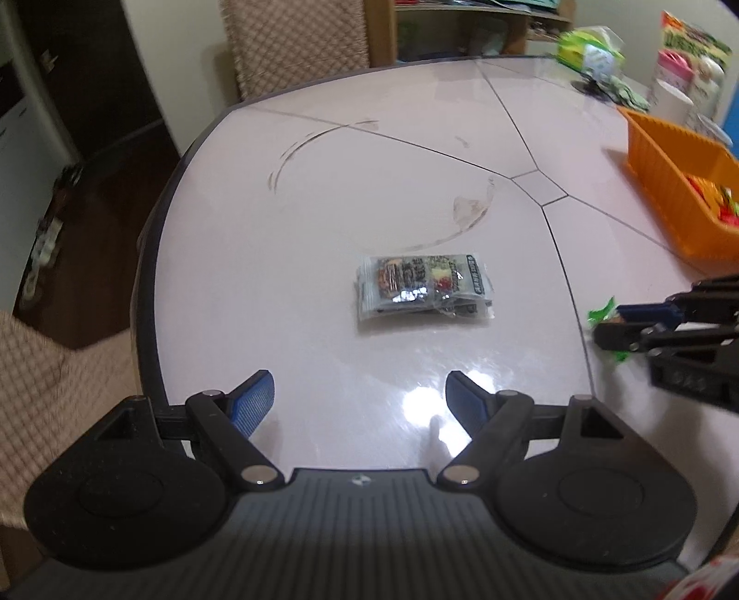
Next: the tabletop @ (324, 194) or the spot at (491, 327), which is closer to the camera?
The spot at (491, 327) is closest.
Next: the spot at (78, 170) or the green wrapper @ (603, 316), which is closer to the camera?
The green wrapper @ (603, 316) is closest.
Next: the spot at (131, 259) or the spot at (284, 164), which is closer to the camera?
The spot at (284, 164) is closest.
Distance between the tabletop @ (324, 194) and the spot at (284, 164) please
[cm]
Estimated: 7.4 centimeters.
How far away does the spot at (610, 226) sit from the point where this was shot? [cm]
It's about 26.3 centimeters away.
